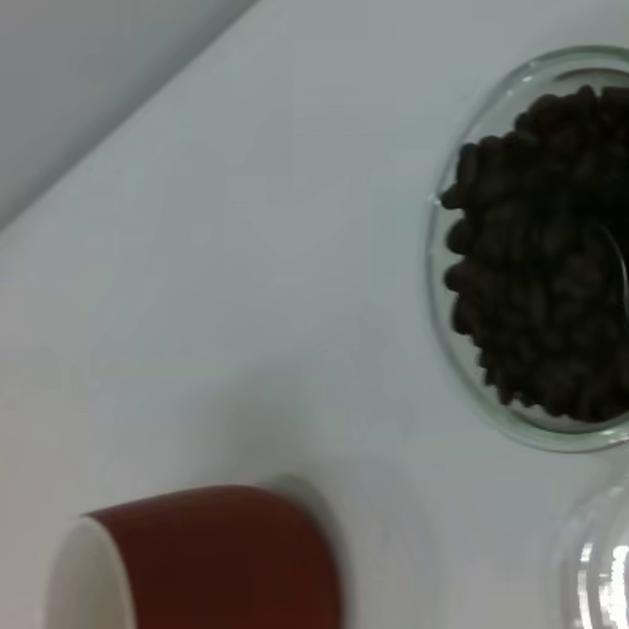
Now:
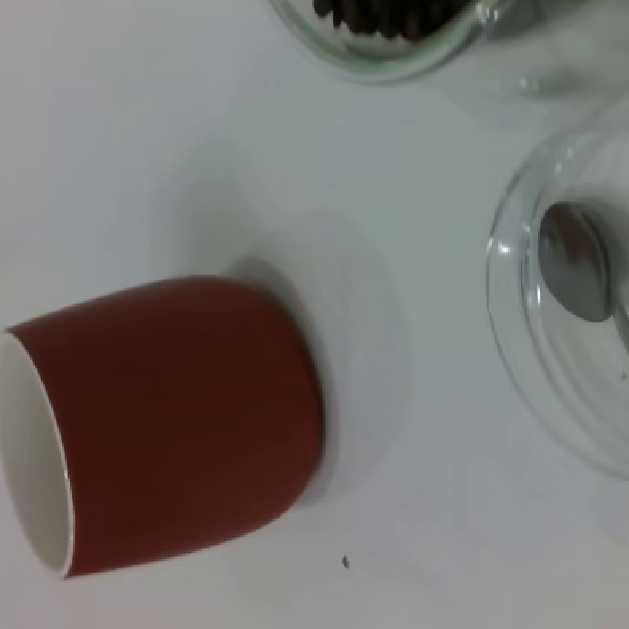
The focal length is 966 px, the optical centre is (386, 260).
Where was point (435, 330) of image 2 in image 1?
[467, 587]
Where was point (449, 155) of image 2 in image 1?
[509, 446]
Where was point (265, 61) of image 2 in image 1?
[348, 317]
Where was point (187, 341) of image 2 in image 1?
[240, 551]
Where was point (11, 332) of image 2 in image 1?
[94, 517]
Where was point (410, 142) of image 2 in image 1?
[474, 425]
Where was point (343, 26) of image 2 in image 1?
[503, 388]
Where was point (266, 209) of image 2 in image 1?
[319, 438]
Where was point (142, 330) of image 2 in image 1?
[206, 534]
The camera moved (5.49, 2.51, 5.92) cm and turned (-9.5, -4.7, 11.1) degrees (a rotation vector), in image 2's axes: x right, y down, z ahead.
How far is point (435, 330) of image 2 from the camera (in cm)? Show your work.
Same point in image 1: (467, 587)
Lens distortion: small
With the camera's turn undone = (467, 587) rotated by (9.5, 4.7, -11.1) degrees = (587, 392)
Parallax in x = 587 - 435 = 152 px
Pixels from centre = 587 - 386 = 201 px
Depth = (focal length * move right - pixels from centre * move ahead) / parallax = (966 * 5.49 - 201 * 5.92) / 152 = (5303.34 - 1189.92) / 152 = 4113.42 / 152 = 27.1 cm
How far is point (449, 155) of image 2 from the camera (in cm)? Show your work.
Same point in image 1: (509, 446)
Lens distortion: small
With the camera's turn undone = (509, 446) rotated by (9.5, 4.7, -11.1) degrees = (606, 251)
Parallax in x = 606 - 449 = 157 px
Pixels from centre = 606 - 386 = 220 px
Depth = (focal length * move right - pixels from centre * move ahead) / parallax = (966 * 5.49 - 220 * 5.92) / 157 = (5303.34 - 1302.4) / 157 = 4000.94 / 157 = 25.5 cm
